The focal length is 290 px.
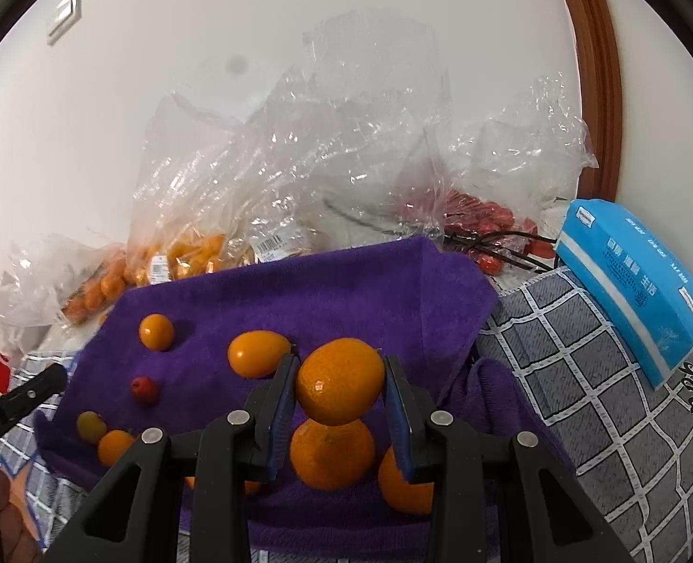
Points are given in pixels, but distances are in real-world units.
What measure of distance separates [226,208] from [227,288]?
0.105 meters

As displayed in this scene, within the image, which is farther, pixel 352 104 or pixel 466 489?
pixel 352 104

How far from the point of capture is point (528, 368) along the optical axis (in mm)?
158

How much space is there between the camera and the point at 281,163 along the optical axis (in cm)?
24.1

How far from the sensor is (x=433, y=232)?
23.9cm

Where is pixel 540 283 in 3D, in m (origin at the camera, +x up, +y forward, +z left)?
(-0.001, 0.198, -0.157)

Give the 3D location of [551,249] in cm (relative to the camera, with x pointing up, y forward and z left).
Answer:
(3.3, 23.4, -20.2)

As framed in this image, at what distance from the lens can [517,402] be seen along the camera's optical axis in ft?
0.375

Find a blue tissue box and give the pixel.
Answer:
(632, 280)

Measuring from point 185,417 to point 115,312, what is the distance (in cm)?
16.1

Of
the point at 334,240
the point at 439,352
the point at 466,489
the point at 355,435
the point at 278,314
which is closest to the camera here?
the point at 466,489

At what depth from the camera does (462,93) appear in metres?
0.295

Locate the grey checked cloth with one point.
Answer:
(594, 384)

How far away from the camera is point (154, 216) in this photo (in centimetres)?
29.7

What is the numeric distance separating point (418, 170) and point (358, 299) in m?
0.113

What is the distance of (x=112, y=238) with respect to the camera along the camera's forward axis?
0.373 m

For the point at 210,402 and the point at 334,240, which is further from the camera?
the point at 334,240

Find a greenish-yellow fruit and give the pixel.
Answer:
(91, 426)

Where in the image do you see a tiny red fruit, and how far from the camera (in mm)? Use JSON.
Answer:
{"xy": [144, 389], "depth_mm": 171}

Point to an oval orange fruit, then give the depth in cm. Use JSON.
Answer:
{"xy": [259, 353], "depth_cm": 17.9}

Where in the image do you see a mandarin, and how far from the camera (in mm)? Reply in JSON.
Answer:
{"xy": [339, 381], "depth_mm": 95}

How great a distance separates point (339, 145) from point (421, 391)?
18.6 cm

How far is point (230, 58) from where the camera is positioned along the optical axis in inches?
10.10
